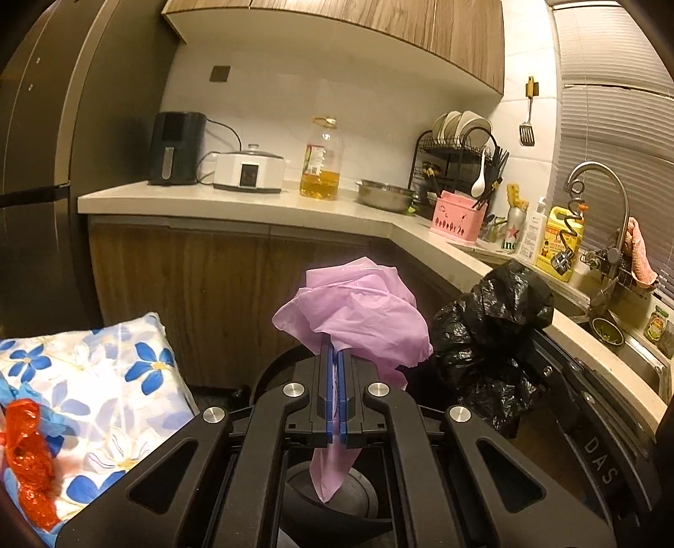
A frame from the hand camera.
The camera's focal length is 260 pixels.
straight-line distance the point at x=193, y=337 to the crumpled pink bag seen at x=354, y=312	0.817 m
farther item, the crumpled pink bag seen at x=354, y=312 vs the point at x=268, y=268	the point at x=268, y=268
distance to the point at x=397, y=232 minus distance to the point at x=482, y=289	0.563 m
greater camera distance (the point at x=438, y=286, the point at x=168, y=173)	the point at x=168, y=173
the point at x=193, y=337 z-depth	0.746 m
the point at x=264, y=72 depth estimate	0.906 m
